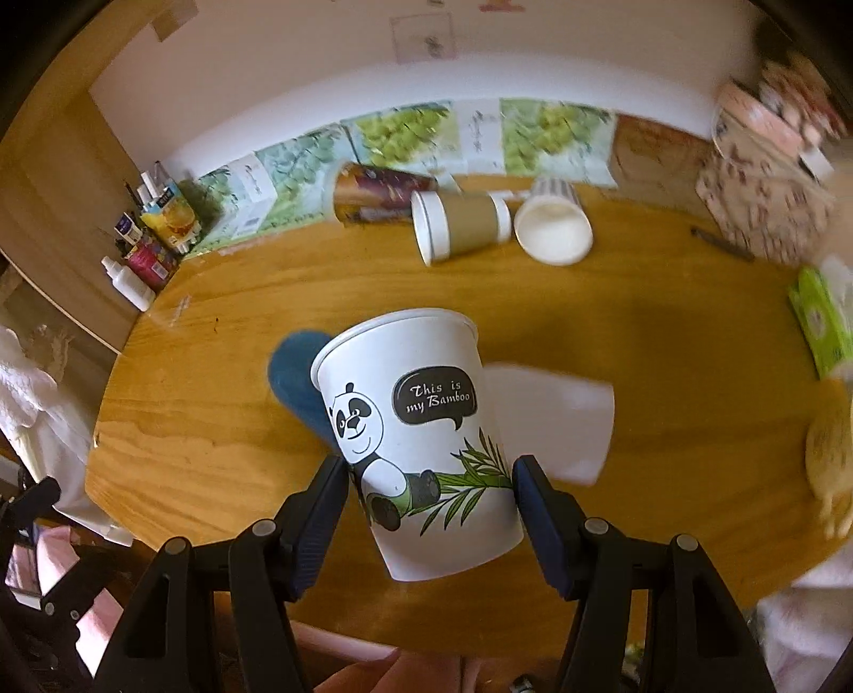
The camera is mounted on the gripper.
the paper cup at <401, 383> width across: 51 millimeters.
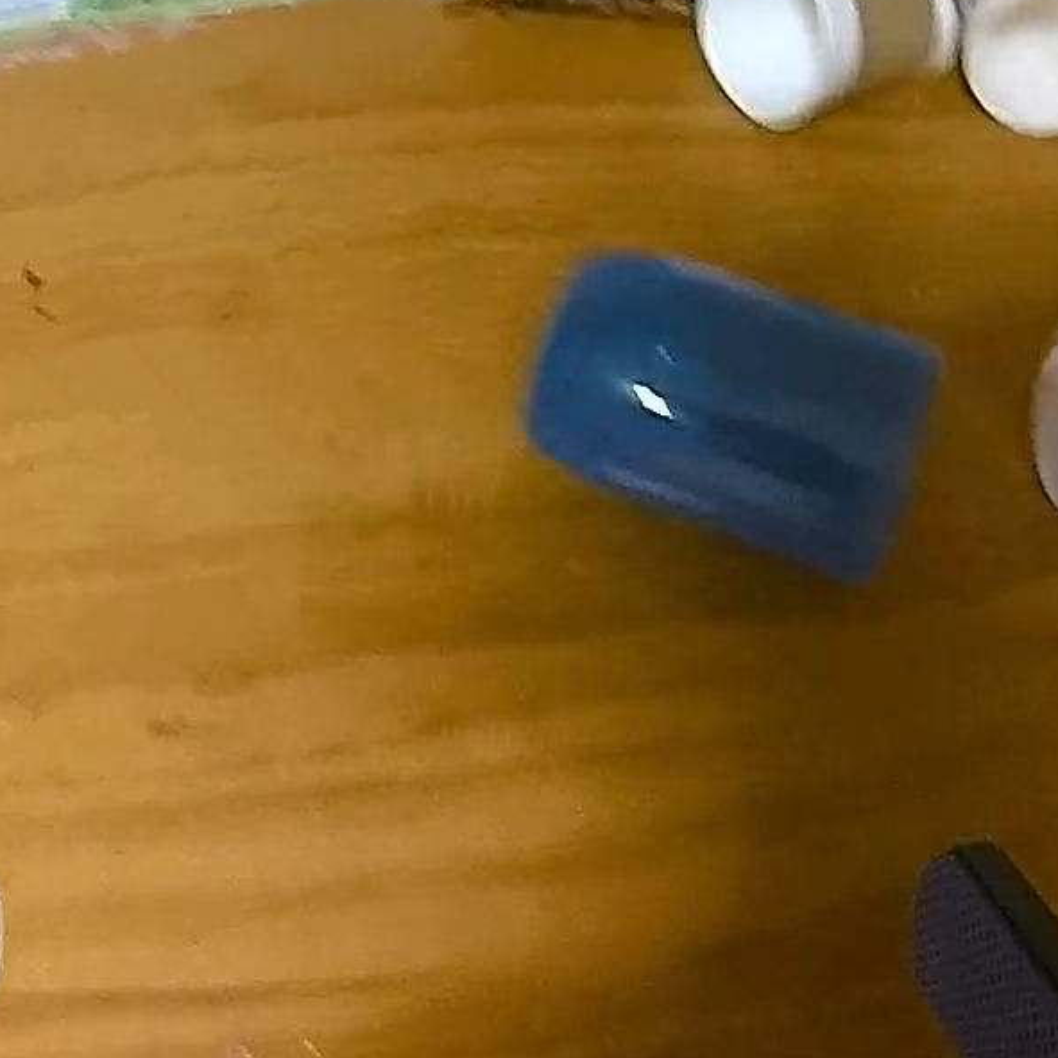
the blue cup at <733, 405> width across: 62 millimeters.
